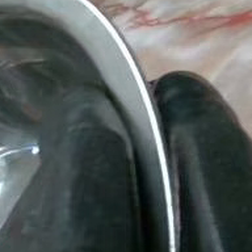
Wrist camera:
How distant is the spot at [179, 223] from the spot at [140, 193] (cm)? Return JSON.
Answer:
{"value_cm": 0.8}
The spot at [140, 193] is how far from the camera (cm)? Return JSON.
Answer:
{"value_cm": 6.9}
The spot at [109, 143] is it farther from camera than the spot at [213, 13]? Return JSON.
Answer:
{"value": false}
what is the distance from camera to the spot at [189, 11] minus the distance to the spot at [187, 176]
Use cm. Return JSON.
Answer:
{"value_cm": 32.9}
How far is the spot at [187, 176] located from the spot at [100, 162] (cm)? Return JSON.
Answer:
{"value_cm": 1.1}
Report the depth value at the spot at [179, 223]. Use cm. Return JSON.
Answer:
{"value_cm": 6.4}
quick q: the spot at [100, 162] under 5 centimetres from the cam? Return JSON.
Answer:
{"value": false}
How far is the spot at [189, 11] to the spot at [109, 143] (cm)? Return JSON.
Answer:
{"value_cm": 34.1}
